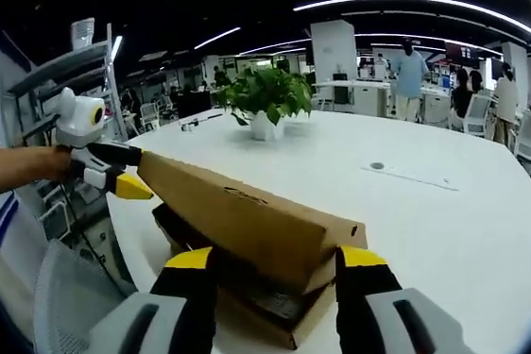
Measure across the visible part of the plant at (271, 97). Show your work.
True size ≈ 34.9 cm
Endpoints: (217, 97), (310, 97)
Size in the image = 310 - 217 = 93 px
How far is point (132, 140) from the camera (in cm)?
126.4
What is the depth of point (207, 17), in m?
3.507
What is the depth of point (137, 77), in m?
4.986
